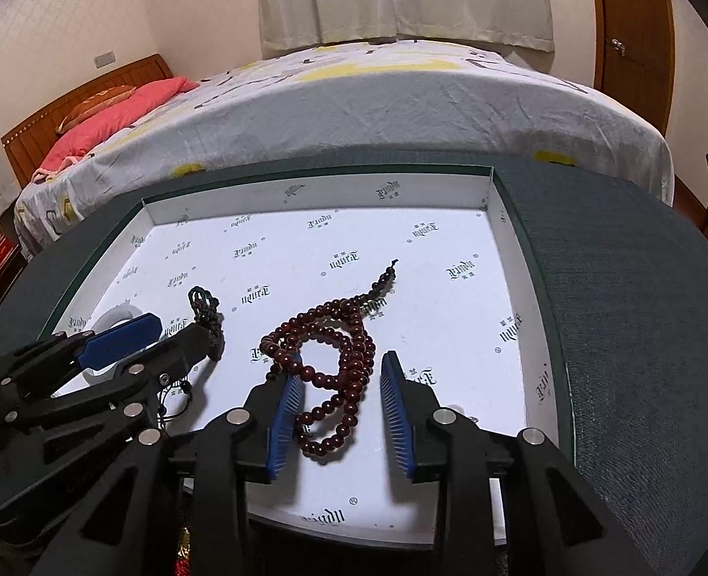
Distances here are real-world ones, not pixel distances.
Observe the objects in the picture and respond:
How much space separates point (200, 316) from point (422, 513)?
149 millimetres

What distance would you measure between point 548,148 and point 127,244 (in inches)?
20.13

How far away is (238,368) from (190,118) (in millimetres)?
463

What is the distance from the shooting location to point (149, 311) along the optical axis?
18.1 centimetres

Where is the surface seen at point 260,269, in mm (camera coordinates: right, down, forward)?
(-62, -12, 191)

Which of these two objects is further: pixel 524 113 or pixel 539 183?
pixel 524 113

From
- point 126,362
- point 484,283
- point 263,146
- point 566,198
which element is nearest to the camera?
point 126,362

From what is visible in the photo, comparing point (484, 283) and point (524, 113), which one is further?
point (524, 113)

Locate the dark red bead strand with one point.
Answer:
(338, 362)

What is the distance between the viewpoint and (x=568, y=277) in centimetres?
16.1

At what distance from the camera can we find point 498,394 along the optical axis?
11.7 cm

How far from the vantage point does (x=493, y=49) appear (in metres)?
1.097

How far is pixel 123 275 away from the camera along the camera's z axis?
0.712 feet

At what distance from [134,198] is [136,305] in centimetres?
33.9

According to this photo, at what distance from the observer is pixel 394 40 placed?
1.169 m

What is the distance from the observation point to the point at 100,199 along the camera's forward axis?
49.4 centimetres

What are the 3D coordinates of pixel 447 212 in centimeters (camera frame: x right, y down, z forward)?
(6.8, -5.4, 20.5)

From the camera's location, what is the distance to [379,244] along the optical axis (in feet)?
0.627
